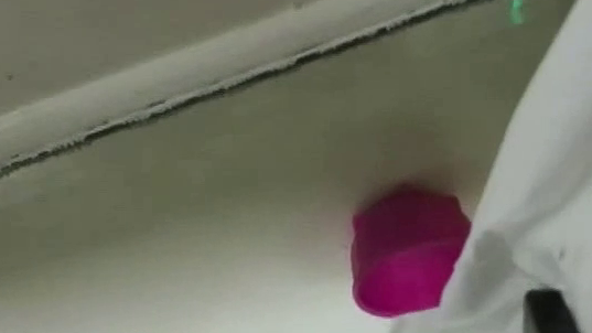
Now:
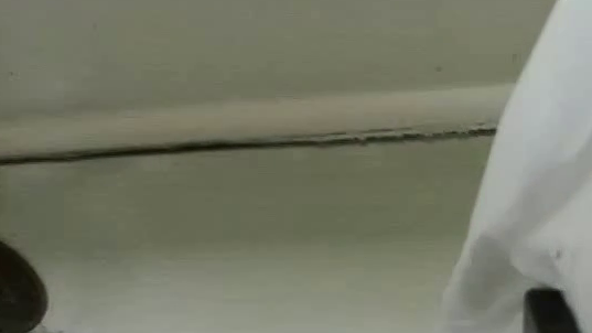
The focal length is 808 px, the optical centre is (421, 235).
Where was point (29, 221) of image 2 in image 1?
out of view
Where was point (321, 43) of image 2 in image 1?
out of view
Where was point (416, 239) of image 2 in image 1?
[57, 267]
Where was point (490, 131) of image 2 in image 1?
[38, 157]
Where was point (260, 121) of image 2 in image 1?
out of view
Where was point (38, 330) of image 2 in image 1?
out of view
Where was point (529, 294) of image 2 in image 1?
moved
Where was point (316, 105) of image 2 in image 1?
out of view
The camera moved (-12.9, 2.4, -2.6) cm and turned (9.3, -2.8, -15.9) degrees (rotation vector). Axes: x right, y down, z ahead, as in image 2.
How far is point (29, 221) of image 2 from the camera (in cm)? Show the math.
In image 1: out of view, so can't triangulate
Depth by eye ~ 34.4 cm
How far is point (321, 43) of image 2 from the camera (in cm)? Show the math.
In image 1: out of view, so can't triangulate
Depth by eye ~ 27.6 cm
